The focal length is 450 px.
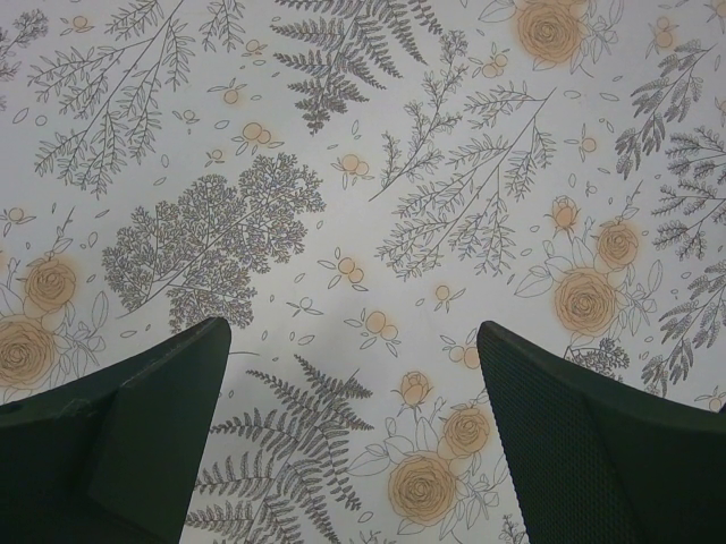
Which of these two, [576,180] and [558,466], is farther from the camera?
[576,180]

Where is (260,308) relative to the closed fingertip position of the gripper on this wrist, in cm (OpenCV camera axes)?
(-5.2, 0.1, 10.3)

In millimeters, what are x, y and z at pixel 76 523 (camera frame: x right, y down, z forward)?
(-46, 41, 72)

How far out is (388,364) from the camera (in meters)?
0.256

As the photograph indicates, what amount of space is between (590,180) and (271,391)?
0.755 ft

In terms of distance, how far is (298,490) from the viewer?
24.8cm

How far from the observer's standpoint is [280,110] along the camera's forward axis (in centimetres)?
26.1

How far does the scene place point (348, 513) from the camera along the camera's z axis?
249 millimetres

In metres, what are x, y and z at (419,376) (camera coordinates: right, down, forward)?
(0.038, 0.058, 0.257)

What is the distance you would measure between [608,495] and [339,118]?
9.29 inches

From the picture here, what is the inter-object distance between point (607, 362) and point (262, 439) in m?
0.209

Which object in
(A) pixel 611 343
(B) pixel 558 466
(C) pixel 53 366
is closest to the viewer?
(B) pixel 558 466

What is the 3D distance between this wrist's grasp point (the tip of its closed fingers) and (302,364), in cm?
11.1

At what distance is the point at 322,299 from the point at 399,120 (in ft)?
0.382

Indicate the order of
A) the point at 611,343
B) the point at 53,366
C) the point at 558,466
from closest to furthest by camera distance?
the point at 558,466 < the point at 53,366 < the point at 611,343

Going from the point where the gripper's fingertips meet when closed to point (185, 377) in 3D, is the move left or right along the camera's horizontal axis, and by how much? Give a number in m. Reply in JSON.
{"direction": "left", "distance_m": 0.042}

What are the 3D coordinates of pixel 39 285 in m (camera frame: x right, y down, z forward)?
(-0.174, 0.005, 0.244)

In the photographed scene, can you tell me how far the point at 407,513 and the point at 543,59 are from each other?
11.26 inches

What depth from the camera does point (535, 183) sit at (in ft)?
0.886

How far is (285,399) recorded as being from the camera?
0.250 meters

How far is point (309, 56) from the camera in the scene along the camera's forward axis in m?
0.264

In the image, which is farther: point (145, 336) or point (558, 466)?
point (145, 336)

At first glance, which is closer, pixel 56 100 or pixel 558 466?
pixel 558 466

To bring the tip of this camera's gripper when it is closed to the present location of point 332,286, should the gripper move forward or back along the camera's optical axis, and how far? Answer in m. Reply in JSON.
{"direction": "forward", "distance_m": 0.107}

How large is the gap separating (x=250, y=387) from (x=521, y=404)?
174mm

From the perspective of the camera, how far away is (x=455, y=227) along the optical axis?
26.4 centimetres

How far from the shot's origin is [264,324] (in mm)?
252
